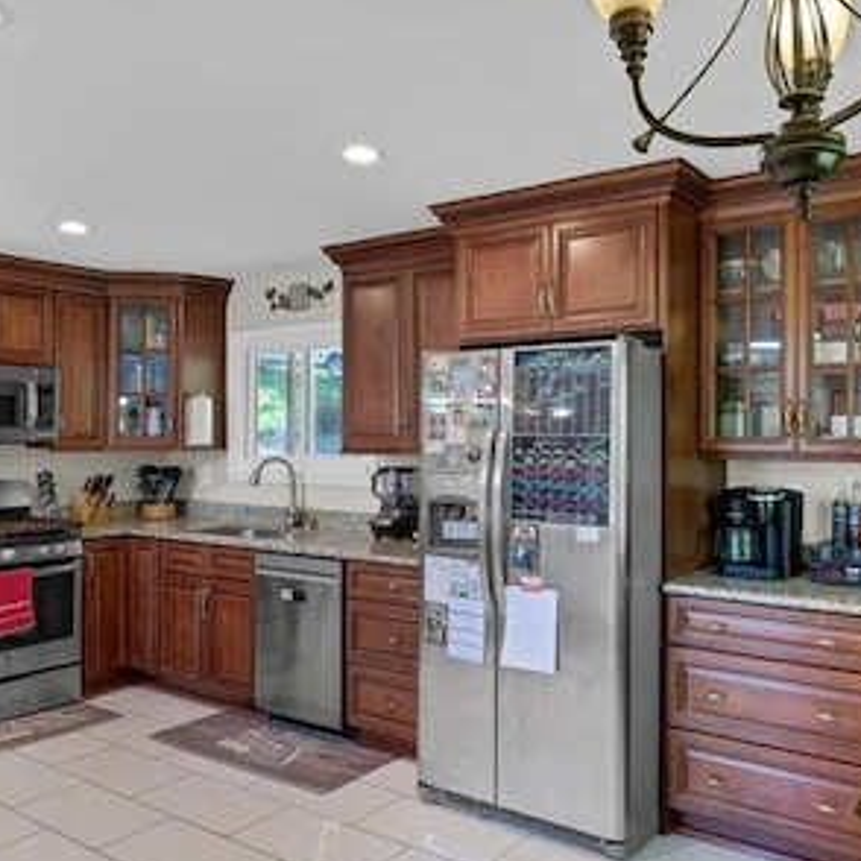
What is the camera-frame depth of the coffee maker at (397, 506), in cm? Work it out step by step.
Edges: (395, 463), (395, 540)
Real size across the line of sight ≈ 41.1 cm
Apparent size = 540 - 463 = 77 px
Focal length ≈ 820 px
Distance from the camera = focal length × real size / apparent size = 820 × 41.1 / 77 = 437.7 cm
